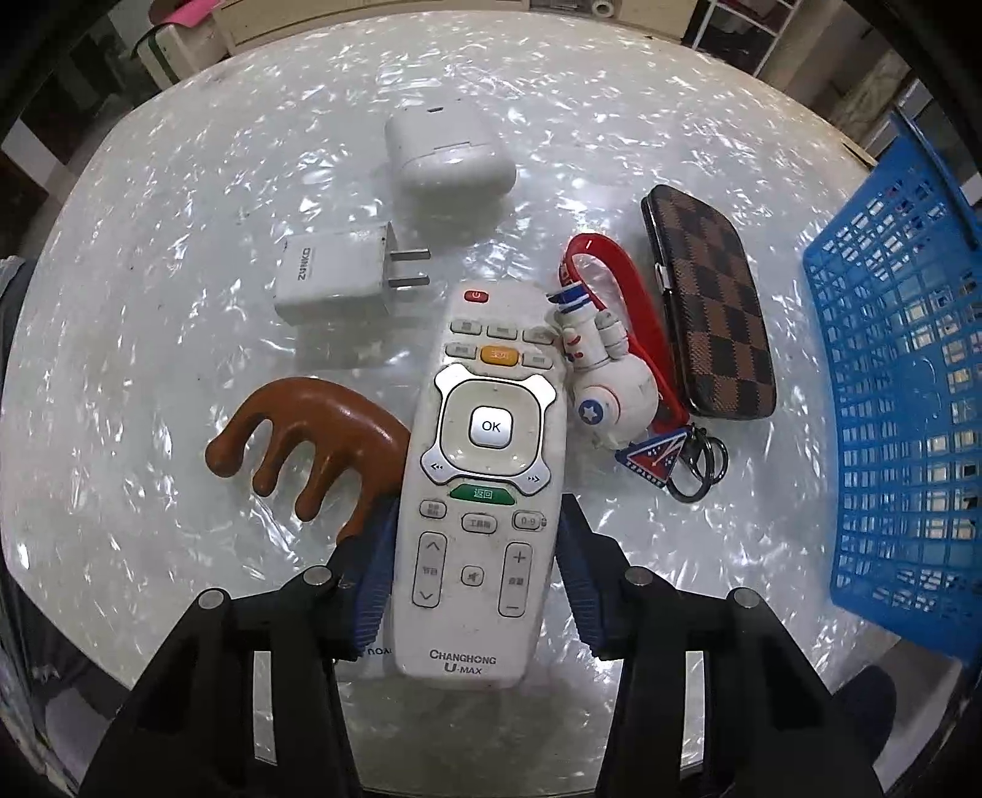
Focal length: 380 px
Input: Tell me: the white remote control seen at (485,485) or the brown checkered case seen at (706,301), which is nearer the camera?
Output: white remote control
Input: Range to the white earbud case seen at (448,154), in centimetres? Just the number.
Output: 12.7
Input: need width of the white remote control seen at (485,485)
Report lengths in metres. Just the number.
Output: 0.041
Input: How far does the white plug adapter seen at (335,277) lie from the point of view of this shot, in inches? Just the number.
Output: 4.8
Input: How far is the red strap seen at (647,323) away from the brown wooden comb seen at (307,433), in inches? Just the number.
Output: 5.0
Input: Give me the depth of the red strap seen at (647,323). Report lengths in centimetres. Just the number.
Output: 13.0
